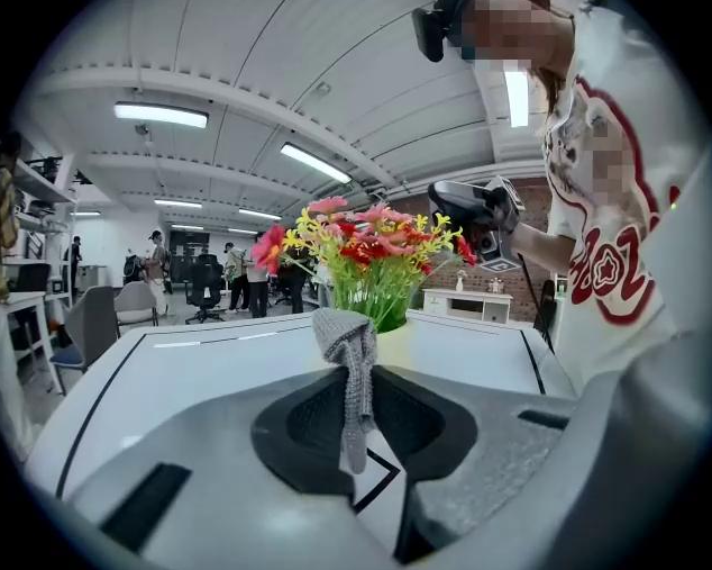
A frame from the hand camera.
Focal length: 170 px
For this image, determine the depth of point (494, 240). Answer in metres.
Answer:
About 0.206 m from the camera.
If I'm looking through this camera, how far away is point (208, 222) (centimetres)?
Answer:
Roughly 441.9 cm.
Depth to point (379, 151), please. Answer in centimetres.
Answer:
236.6 cm or so.
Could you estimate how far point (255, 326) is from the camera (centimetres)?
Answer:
The camera is 36.3 cm from point (255, 326).
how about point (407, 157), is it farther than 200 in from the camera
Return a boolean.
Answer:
false
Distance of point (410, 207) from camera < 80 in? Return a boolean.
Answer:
false
